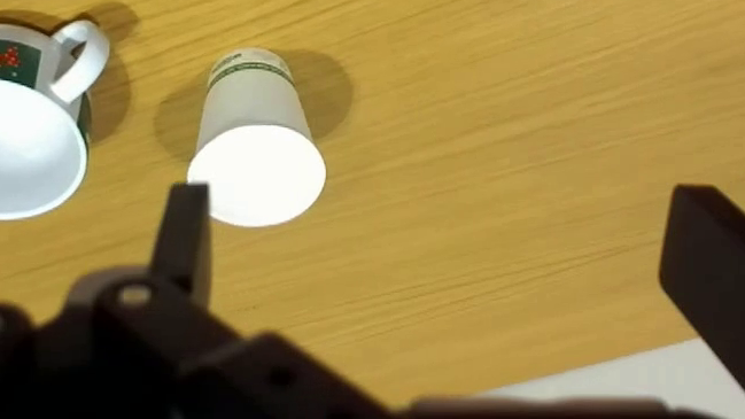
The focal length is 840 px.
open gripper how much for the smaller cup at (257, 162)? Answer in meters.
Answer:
Somewhere near 0.079 m.
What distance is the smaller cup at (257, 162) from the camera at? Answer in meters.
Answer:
That's 0.538 m.
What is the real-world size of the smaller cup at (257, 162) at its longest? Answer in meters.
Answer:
Looks like 0.123 m.
